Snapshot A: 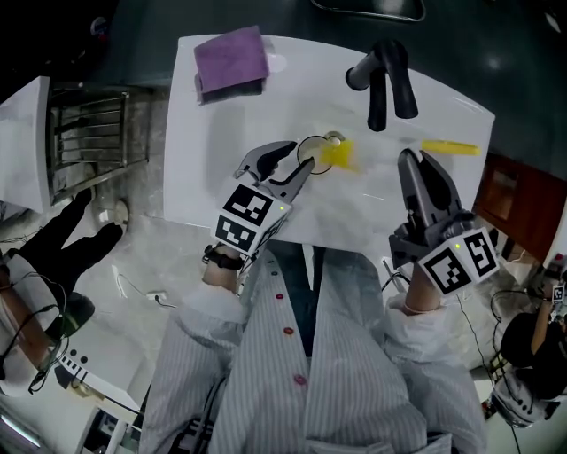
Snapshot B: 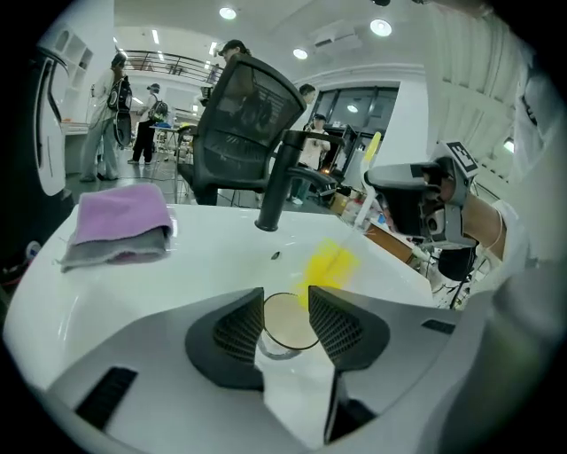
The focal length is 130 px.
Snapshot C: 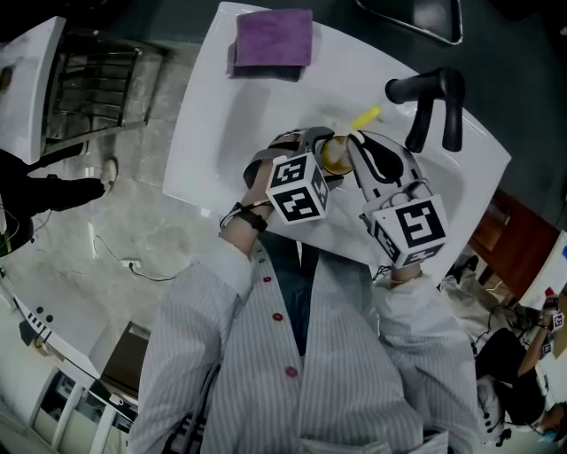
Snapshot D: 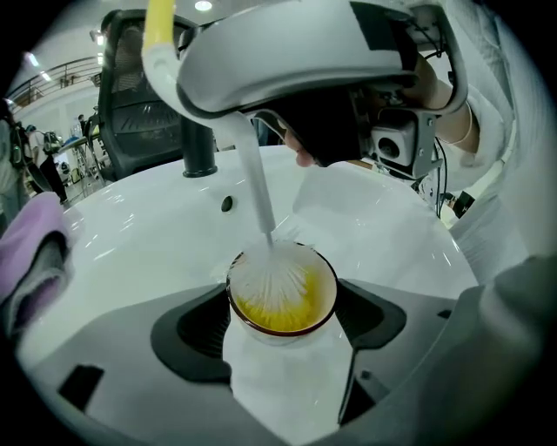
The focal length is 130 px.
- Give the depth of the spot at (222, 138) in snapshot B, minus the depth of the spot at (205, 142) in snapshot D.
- 40.1 cm
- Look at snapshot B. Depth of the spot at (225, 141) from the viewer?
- 55.2 cm
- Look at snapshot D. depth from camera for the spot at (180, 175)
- 14.2 cm
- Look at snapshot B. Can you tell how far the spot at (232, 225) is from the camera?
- 22.5 cm
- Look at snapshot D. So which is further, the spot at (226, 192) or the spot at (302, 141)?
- the spot at (226, 192)
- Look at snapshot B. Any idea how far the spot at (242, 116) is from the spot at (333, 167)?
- 379.3 cm
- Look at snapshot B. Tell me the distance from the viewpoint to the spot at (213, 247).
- 16.8 cm
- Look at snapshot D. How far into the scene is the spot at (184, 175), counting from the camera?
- 14.2 cm
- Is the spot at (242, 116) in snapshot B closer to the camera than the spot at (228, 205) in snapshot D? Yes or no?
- no
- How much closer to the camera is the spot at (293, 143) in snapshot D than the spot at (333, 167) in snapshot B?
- 360.7 cm
